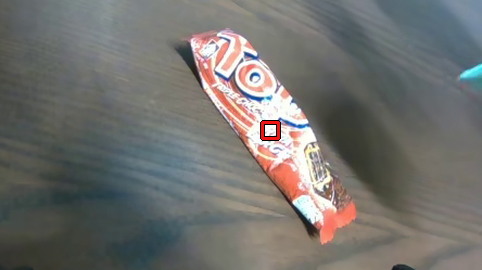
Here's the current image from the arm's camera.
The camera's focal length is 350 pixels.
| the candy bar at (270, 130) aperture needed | 0.045 m. |
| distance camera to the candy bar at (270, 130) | 0.234 m. |
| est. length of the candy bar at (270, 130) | 0.162 m. |
